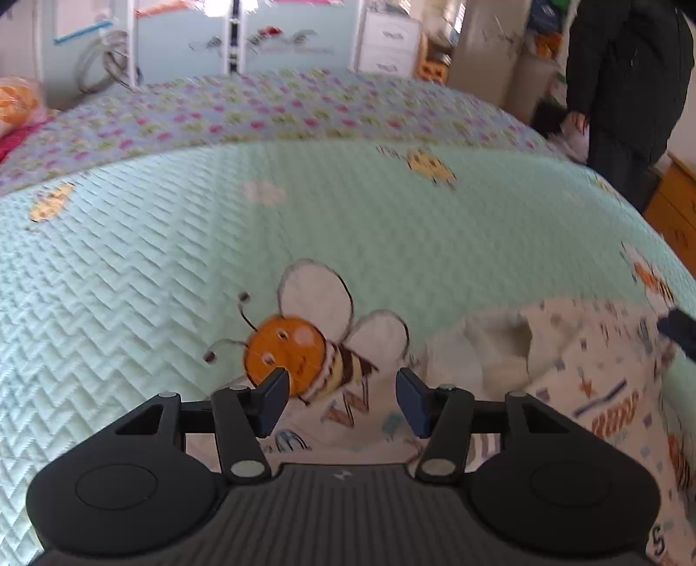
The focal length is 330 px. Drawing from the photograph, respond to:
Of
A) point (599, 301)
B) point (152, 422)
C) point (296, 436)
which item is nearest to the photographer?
point (152, 422)

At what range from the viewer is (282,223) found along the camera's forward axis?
31.3cm

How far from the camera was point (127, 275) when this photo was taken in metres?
0.243

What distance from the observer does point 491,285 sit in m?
0.288

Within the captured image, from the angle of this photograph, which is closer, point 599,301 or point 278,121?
point 599,301

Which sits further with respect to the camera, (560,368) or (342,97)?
(342,97)

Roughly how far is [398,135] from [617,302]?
0.466 metres

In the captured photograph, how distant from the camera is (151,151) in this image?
0.426 metres

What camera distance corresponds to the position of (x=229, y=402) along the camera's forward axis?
8.8 cm

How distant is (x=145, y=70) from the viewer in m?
1.275

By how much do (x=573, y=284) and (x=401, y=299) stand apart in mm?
230

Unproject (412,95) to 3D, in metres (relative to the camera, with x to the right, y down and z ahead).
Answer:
(0.209, -0.600, 0.819)

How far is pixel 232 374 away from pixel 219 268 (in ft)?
0.337

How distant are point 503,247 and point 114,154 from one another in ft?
2.039

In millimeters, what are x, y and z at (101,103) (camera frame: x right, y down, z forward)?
(-776, -619, 680)

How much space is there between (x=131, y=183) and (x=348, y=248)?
12.16 inches

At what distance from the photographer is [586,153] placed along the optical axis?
1.157 meters

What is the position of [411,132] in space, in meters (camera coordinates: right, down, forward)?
(0.138, -0.324, 0.575)

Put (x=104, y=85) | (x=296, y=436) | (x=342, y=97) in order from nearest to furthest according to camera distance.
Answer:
(x=296, y=436) < (x=342, y=97) < (x=104, y=85)

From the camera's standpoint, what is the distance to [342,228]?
12.55 inches

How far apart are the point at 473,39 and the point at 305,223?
2863 millimetres

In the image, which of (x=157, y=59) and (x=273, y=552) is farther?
(x=157, y=59)

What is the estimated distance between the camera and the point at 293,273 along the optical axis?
269 mm
